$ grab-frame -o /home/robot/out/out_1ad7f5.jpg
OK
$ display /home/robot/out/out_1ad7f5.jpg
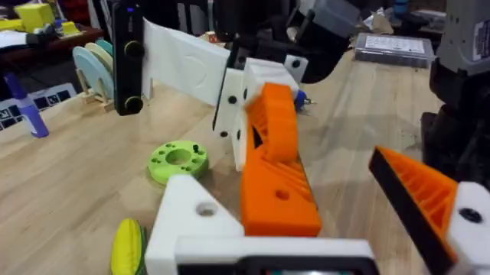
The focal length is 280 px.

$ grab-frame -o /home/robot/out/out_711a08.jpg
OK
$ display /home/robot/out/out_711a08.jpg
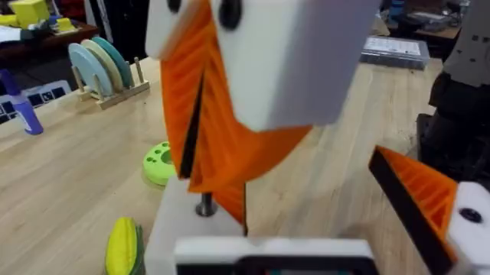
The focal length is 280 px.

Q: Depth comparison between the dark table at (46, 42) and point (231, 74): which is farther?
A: the dark table at (46, 42)
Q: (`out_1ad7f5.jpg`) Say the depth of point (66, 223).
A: 348 millimetres
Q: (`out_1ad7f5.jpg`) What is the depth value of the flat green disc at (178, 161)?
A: 436 millimetres
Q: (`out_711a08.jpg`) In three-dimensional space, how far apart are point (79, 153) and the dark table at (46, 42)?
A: 1141 millimetres
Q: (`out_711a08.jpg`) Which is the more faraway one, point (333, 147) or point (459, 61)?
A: point (333, 147)
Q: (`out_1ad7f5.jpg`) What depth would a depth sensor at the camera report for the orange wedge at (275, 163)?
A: 169 millimetres
